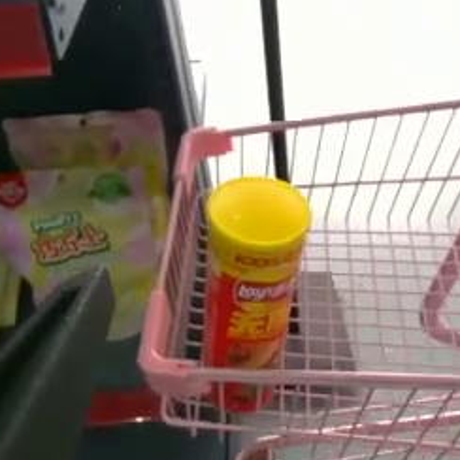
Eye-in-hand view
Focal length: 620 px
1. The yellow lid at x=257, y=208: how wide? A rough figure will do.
My estimate is 6cm.
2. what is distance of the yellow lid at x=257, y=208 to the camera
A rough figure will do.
40cm or so.
